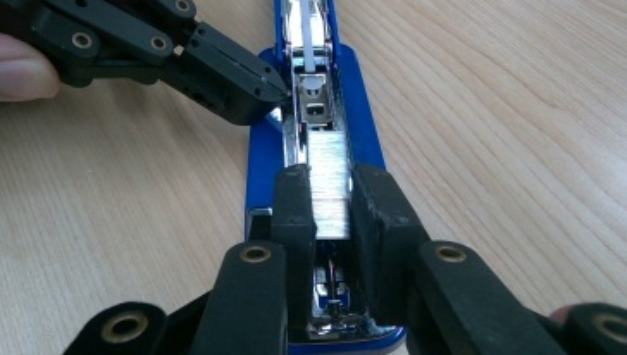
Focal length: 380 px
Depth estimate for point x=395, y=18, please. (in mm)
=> 203
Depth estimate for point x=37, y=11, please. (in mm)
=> 99
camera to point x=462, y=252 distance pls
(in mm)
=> 71
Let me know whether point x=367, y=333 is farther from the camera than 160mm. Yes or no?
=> no
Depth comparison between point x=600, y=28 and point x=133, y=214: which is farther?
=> point x=600, y=28
